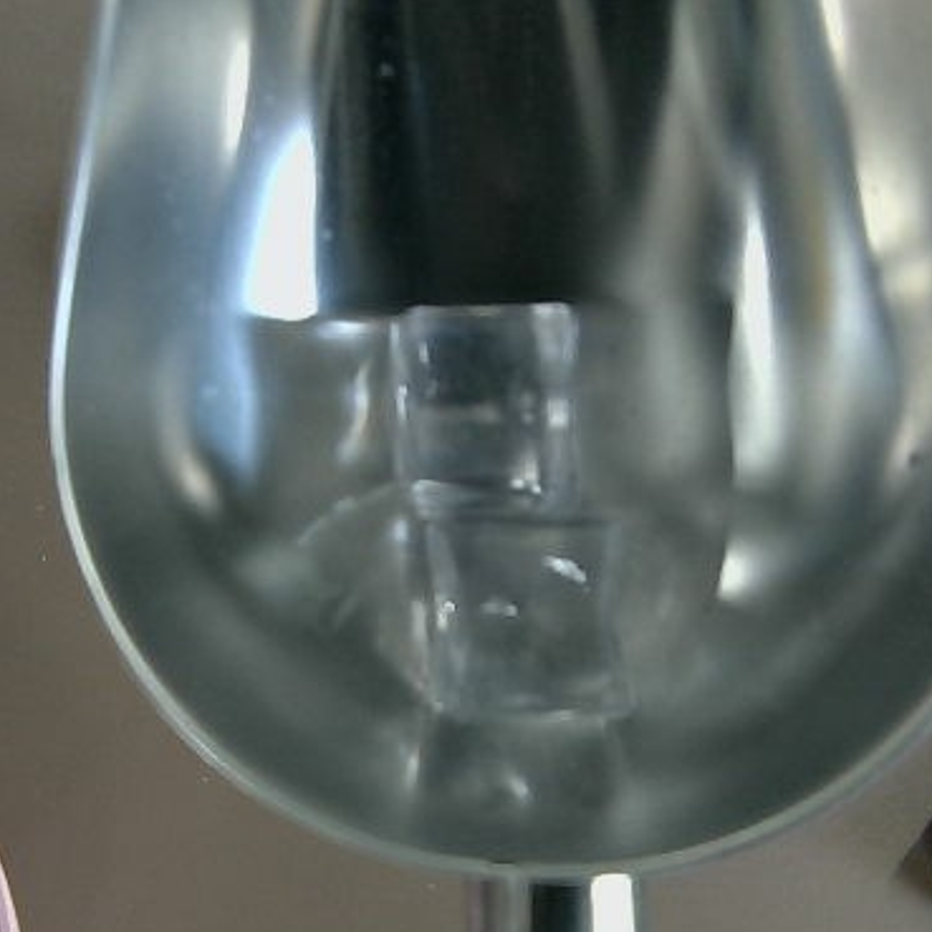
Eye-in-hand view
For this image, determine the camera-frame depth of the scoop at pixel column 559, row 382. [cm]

Approx. 12.6 centimetres.

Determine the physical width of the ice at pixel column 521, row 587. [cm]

Approx. 1.8 centimetres.

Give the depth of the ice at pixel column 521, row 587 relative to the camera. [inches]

Approx. 4.6 inches.

